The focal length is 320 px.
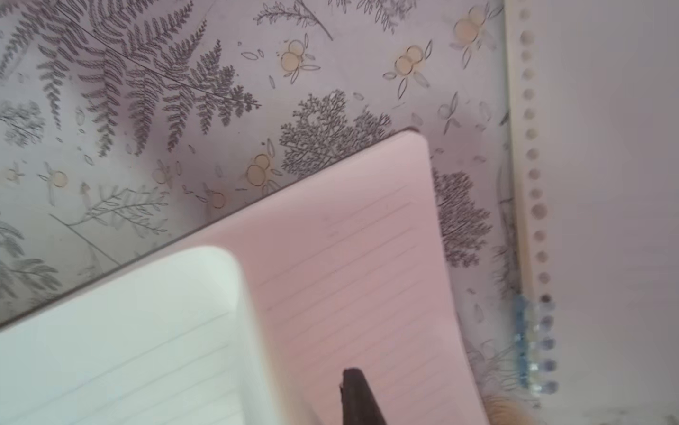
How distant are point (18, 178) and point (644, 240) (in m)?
0.342

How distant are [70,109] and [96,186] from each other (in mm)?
42

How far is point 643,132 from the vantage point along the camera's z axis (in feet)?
0.608

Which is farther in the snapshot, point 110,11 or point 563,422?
point 563,422

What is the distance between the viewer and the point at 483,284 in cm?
18.0

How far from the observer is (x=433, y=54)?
0.177 metres

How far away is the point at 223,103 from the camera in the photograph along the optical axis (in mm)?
168

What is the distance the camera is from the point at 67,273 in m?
0.163

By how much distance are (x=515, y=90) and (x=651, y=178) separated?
0.085 m

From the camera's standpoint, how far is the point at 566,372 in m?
0.185

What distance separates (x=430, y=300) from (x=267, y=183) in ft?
0.349

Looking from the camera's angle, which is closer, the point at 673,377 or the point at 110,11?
the point at 110,11

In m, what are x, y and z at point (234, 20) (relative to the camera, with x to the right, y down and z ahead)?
(-0.058, -0.097, 0.168)

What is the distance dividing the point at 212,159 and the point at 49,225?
0.096m

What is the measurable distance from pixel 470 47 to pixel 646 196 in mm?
121

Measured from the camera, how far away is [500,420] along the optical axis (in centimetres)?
18.3

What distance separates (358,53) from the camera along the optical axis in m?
0.174

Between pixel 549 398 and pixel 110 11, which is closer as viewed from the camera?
pixel 110 11

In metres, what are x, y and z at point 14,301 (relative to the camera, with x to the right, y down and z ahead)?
(-0.178, 0.046, 0.160)

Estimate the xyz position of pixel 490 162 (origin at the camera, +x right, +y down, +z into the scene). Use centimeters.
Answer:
(8.0, -2.5, 18.0)

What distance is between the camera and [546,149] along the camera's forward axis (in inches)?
7.15
